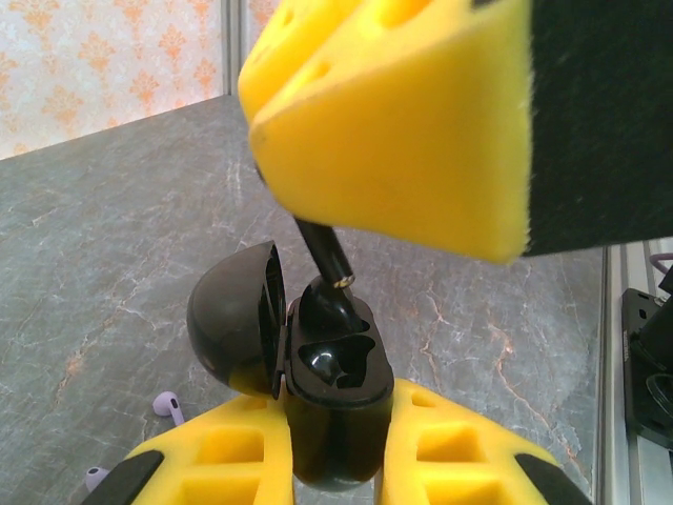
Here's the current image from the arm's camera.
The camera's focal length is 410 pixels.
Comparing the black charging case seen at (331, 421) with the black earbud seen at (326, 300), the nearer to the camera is the black charging case.
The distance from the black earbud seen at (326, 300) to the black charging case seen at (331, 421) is 3 cm.
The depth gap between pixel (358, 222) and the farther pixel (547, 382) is 29 cm.
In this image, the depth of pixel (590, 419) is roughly 33 cm.
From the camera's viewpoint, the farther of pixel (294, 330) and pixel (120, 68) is pixel (120, 68).
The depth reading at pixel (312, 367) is 8 cm.
